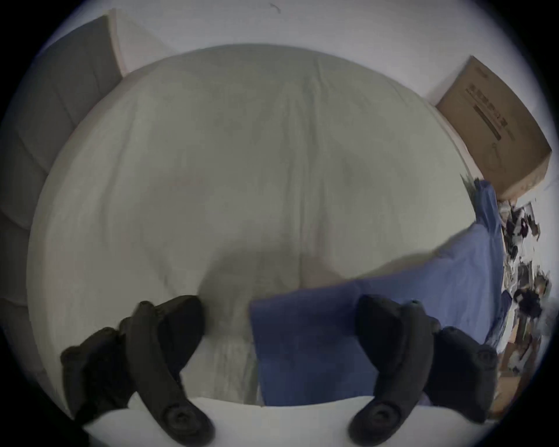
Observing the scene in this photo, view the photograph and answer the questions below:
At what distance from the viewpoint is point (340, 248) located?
110 mm

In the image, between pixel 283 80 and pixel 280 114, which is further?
pixel 283 80

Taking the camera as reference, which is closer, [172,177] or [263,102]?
[172,177]

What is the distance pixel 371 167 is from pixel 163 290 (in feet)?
0.671

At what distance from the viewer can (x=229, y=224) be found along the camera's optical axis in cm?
10.7

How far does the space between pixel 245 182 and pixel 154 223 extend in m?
0.076

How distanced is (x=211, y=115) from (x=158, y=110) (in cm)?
9.6

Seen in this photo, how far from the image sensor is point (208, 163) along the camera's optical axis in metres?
0.122

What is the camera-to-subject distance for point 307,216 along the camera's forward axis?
0.115m

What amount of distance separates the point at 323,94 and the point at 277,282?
256mm

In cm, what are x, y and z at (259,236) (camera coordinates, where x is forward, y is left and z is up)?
(10.6, 1.3, -0.8)

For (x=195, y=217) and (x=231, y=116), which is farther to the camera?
(x=231, y=116)

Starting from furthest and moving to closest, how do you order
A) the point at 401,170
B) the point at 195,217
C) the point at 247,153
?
the point at 401,170
the point at 247,153
the point at 195,217

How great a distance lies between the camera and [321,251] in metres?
0.108

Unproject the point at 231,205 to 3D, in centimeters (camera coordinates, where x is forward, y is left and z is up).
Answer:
(11.1, 3.3, 1.3)

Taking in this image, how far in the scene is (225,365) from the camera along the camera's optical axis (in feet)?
0.254

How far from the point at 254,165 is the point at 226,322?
0.373 ft

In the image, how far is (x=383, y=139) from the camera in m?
0.169

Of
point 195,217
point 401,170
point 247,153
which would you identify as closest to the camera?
point 195,217

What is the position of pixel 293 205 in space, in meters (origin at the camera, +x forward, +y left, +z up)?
(0.117, -0.010, 0.014)

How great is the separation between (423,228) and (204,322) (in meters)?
0.208

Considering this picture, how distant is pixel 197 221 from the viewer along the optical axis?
0.104 meters

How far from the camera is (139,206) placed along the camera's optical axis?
0.102m
